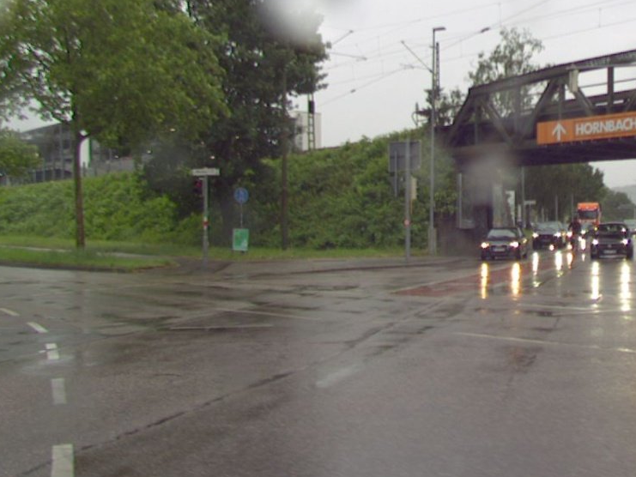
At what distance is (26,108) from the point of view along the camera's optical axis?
38.7 meters

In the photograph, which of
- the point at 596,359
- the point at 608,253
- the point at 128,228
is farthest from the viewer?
the point at 128,228

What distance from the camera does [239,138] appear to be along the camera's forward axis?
1692 inches

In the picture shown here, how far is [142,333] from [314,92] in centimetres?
3163

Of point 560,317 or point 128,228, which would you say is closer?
point 560,317

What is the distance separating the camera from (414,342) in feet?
36.8

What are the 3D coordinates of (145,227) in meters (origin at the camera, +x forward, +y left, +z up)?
(60.46, 11.31, 0.71)

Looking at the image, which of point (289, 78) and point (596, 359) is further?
point (289, 78)

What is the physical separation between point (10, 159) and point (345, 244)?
2181 cm

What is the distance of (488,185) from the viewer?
56736 mm

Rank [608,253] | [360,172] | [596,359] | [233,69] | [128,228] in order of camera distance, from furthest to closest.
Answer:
[128,228] > [360,172] > [233,69] > [608,253] > [596,359]

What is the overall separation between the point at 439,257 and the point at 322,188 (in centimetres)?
981

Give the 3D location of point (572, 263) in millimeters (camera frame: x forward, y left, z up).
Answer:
(44686, -13732, -1334)

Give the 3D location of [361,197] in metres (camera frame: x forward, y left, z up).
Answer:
(41.99, -2.21, 1.92)

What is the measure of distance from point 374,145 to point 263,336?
35705mm

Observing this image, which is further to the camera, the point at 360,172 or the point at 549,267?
the point at 549,267

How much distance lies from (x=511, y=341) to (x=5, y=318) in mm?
9417

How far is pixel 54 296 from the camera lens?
2138 cm

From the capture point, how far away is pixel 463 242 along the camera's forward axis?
151 feet

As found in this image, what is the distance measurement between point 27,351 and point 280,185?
3458cm

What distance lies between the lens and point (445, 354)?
10.1 metres

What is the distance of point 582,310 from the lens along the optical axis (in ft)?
49.3

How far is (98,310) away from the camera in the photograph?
17555mm
